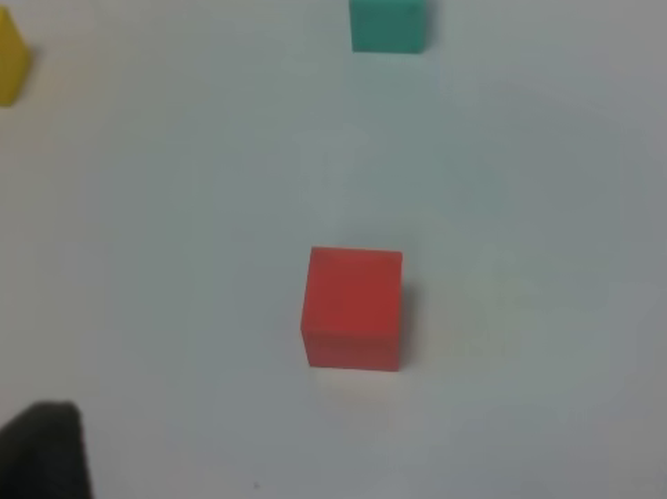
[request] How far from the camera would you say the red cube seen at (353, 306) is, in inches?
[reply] Close to 14.0 in.
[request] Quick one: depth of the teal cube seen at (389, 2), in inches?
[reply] I'd estimate 17.9 in.
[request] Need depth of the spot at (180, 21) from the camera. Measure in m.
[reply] 0.515 m or so.
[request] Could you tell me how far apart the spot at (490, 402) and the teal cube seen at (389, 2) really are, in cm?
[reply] Approximately 22.1 cm.
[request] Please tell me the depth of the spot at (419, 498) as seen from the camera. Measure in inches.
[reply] About 13.8 in from the camera.
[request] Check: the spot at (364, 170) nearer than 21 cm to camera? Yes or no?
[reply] no
